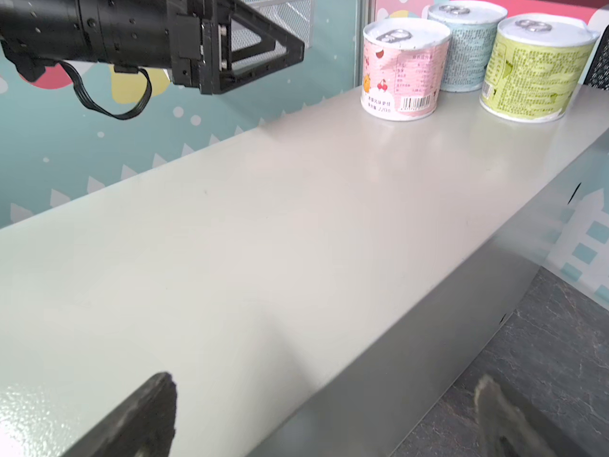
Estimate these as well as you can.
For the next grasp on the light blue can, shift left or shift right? Right.
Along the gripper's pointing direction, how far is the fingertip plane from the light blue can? 11.2 in.
